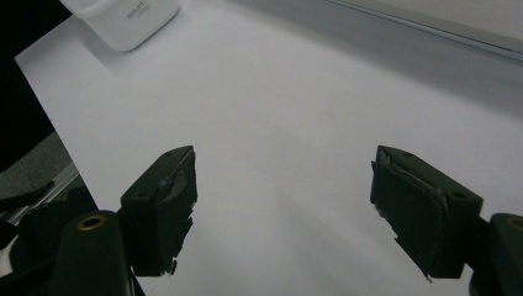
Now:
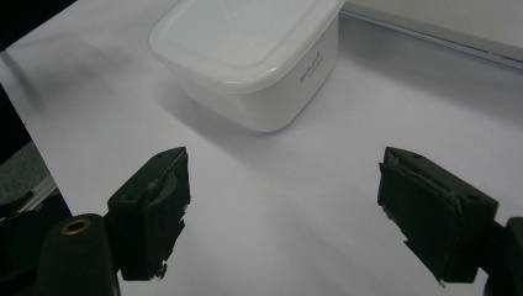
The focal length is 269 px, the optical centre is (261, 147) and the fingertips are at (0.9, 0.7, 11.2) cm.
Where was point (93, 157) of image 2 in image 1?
[114, 150]
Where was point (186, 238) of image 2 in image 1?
[196, 234]
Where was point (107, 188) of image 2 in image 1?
[127, 179]
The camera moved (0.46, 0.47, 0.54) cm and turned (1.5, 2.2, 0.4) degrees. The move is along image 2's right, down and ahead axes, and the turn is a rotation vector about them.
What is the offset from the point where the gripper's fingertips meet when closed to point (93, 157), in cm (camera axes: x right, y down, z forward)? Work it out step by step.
Same point in image 1: (114, 150)
Lens distortion: small
Corrected for the turn = (114, 150) rotated by (-1.5, -2.2, -0.4) degrees = (100, 158)
Parallax in x = 100 - 93 = 7 px, too small to triangulate
Depth ≈ 24.7 cm
Right of the camera ≈ -15.6 cm
Down from the camera ≈ 0.9 cm
Offset = (right, down, depth) - fingertips = (-15.6, 0.9, 24.7) - (0.9, 0.7, 11.2) = (-16.5, 0.2, 13.5) cm
Is that point where the fingertips would close? no
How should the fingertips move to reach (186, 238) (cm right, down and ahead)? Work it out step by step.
Same point in image 1: (196, 234)
Lens distortion: small
Corrected for the turn = (196, 234) rotated by (-1.5, -2.2, -0.4) degrees = (185, 243)
Parallax in y = 243 - 238 = 5 px, too small to triangulate
Depth ≈ 18.7 cm
Right of the camera = (x - centre x) * depth / focal length = (186 - 261) * 18.7 / 269 = -5.2 cm
Down from the camera = (y - centre y) * depth / focal length = (238 - 147) * 18.7 / 269 = 6.3 cm
Offset = (right, down, depth) - fingertips = (-5.2, 6.3, 18.7) - (0.9, 0.7, 11.2) = (-6.1, 5.6, 7.5) cm
Is that point where the fingertips would close? no
